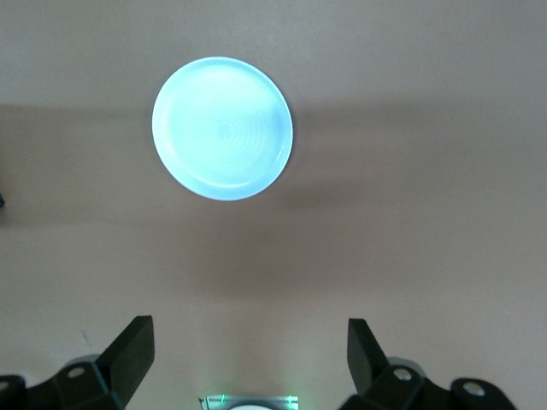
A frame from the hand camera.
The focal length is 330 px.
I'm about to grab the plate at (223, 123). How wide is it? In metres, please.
Roughly 0.184 m.
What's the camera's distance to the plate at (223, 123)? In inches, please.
Roughly 17.4 in.
